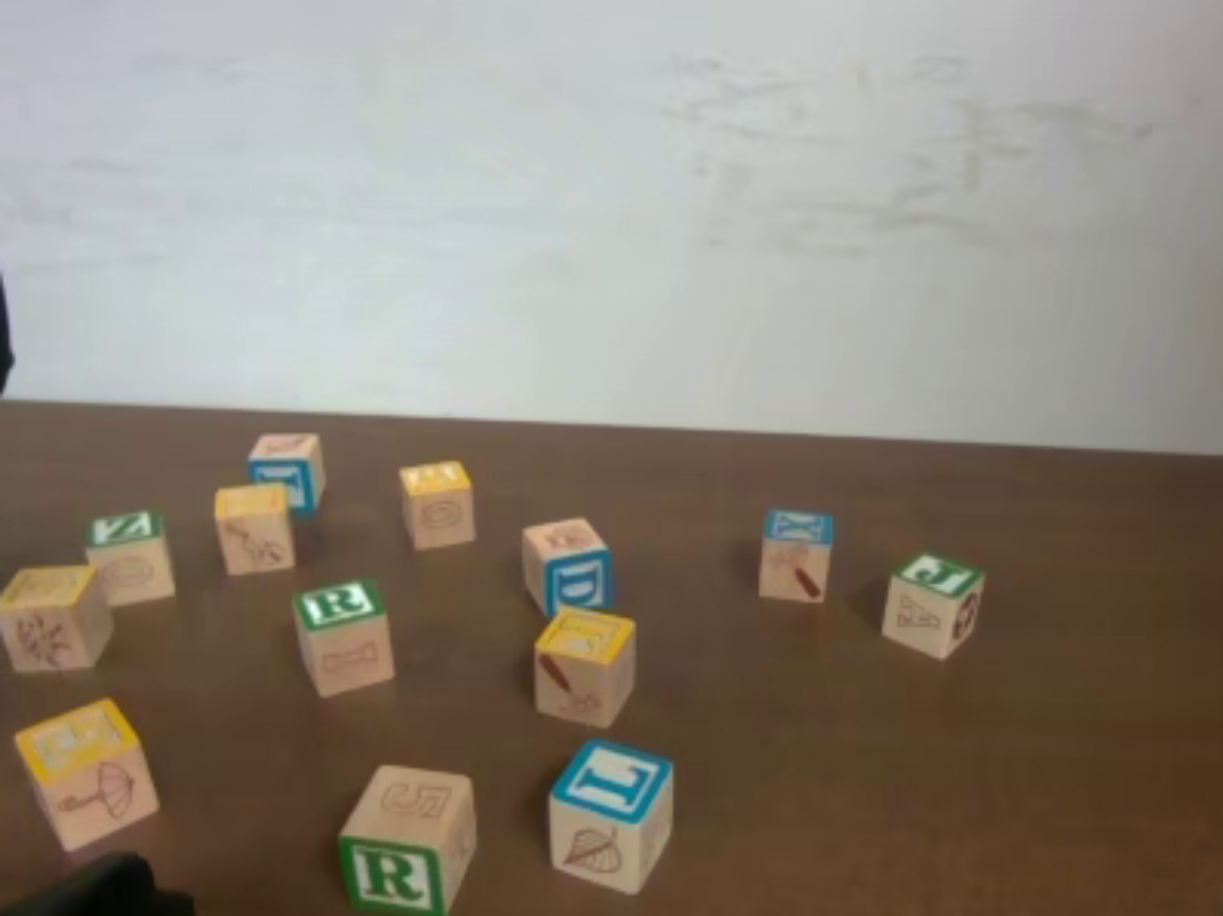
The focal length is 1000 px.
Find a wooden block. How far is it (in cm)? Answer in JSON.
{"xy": [616, 785], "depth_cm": 30.5}
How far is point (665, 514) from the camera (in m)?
0.528
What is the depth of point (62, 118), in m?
0.555
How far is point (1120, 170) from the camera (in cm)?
53.8
